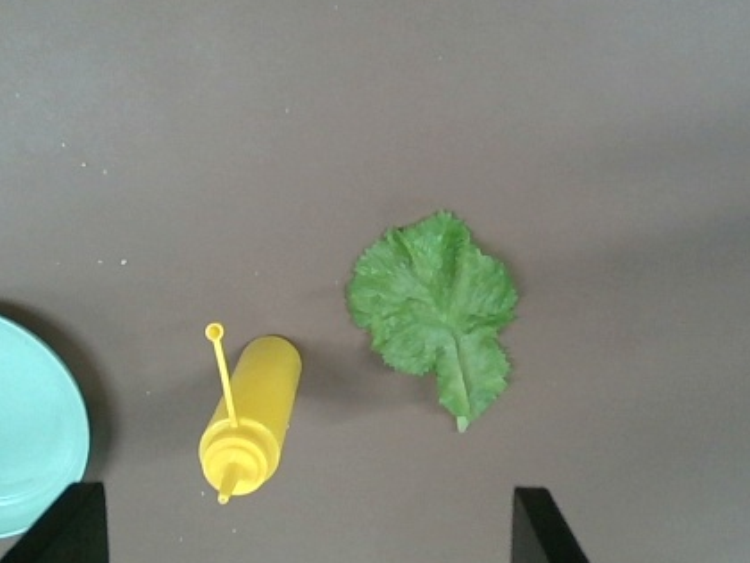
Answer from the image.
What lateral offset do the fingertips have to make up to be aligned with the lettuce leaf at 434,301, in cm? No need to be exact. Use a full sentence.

To be in line with the lettuce leaf at 434,301, the fingertips should slide 7cm to the right.

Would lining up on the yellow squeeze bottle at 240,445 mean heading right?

No.

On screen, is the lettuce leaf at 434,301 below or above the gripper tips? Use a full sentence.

In the image, the lettuce leaf at 434,301 is above the gripper tips.

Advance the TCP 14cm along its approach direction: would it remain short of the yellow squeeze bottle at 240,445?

Yes.

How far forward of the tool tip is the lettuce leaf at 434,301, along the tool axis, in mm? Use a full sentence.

Along the gripper's pointing direction, the lettuce leaf at 434,301 lies ahead of the fingertips by 349mm.

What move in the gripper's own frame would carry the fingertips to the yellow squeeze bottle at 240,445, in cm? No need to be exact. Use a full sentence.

Using the gripper's own axes, the move from the fingertips to the yellow squeeze bottle at 240,445 is 6cm to the left, 8cm down and 22cm forward.

